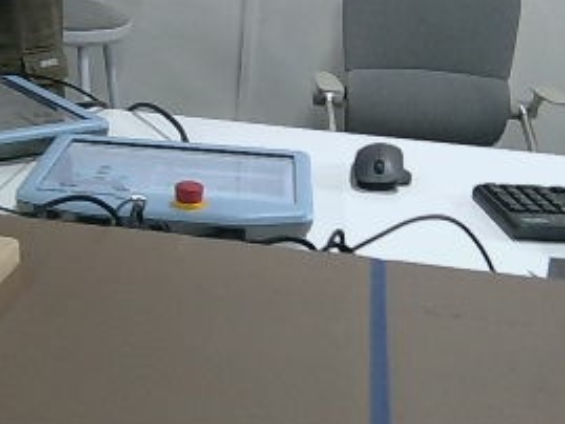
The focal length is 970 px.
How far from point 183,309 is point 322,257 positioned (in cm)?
12.8

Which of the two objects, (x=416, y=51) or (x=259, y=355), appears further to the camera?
(x=416, y=51)

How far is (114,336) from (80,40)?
1776mm

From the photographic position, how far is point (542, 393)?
53.6cm

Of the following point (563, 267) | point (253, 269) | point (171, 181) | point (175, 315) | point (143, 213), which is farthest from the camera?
point (171, 181)

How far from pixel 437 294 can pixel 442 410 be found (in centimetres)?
14.1

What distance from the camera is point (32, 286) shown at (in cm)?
59.6

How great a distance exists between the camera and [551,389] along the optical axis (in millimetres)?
539

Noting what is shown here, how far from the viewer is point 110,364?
1.708 ft

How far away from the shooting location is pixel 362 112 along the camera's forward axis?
7.624 feet

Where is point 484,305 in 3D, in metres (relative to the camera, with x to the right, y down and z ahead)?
(0.129, 0.060, 0.631)

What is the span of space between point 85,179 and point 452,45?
5.050 ft

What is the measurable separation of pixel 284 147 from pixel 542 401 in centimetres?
77.4

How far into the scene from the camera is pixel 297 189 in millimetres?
1018

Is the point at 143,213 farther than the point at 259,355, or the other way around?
the point at 143,213

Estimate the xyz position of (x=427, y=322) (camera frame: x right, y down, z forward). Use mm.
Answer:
(89, 67, 602)

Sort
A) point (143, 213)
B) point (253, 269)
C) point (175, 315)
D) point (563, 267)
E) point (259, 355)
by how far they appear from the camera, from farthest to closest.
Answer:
point (143, 213) > point (563, 267) > point (253, 269) > point (175, 315) > point (259, 355)

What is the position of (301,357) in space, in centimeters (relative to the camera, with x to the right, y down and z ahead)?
(1.0, 8.1, 54.8)

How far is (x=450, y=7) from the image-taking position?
2.336m

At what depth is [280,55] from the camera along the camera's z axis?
100.92 inches

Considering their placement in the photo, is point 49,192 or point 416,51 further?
point 416,51

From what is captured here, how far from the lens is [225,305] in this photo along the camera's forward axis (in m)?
0.598

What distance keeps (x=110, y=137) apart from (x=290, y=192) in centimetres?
25.4
